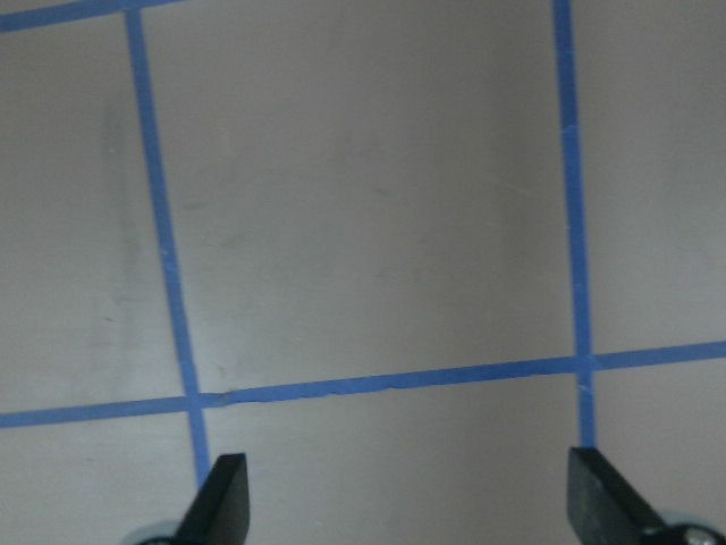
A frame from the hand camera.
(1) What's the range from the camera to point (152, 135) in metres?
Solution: The camera is 0.309 m from point (152, 135).
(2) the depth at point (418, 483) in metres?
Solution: 0.330 m from the camera.
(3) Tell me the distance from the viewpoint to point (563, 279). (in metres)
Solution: Roughly 0.308 m.
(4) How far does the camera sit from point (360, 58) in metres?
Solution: The camera is 0.297 m from point (360, 58).
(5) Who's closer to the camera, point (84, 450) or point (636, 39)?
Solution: Point (636, 39) is nearer.
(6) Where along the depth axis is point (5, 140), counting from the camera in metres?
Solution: Estimated at 0.313 m.
